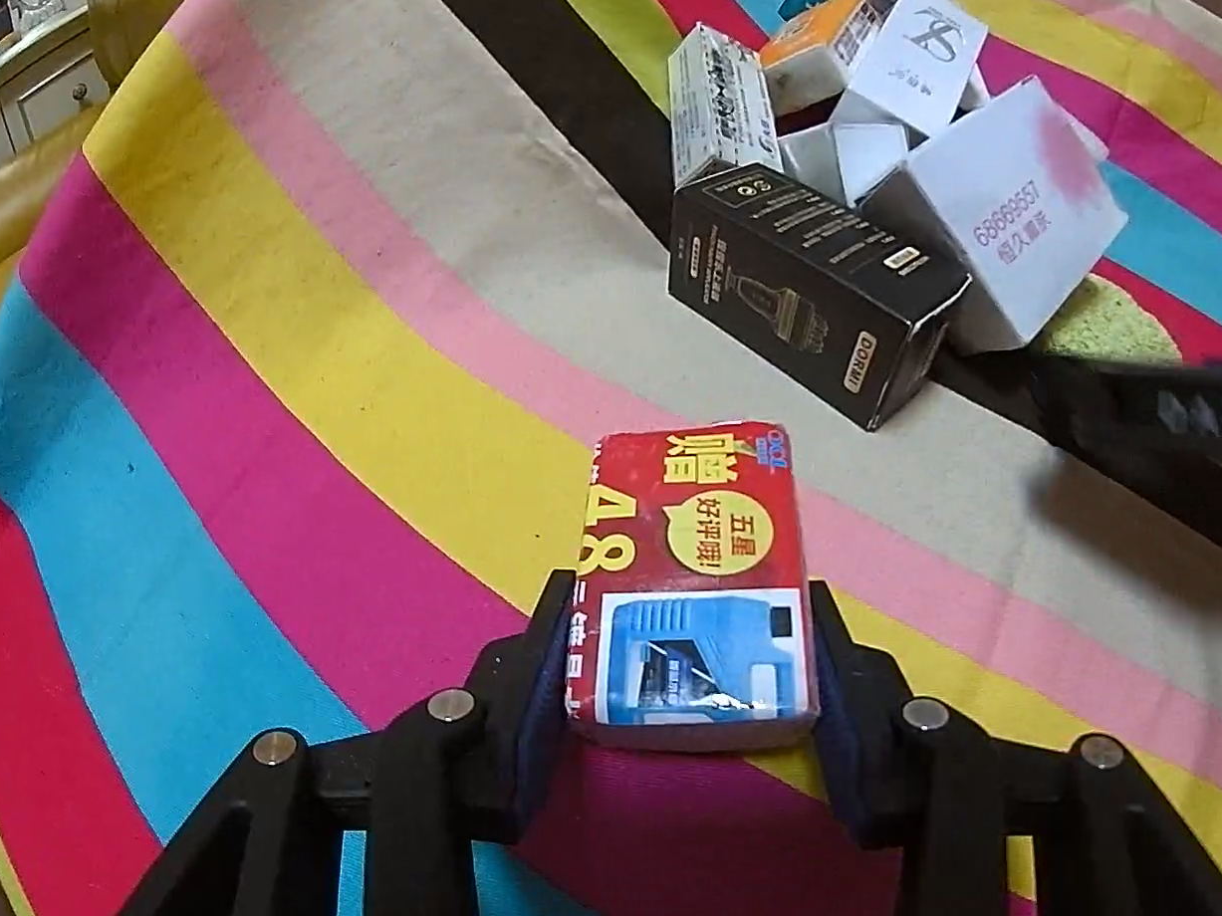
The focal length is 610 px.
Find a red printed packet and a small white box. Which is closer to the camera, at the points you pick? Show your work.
Red printed packet: at (693, 623), depth: about 9.7 cm
Small white box: at (1008, 192), depth: about 16.7 cm
Depths: 9.7 < 16.7
Answer: red printed packet
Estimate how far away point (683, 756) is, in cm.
10.9
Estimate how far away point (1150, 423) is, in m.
0.122
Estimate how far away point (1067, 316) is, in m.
0.199
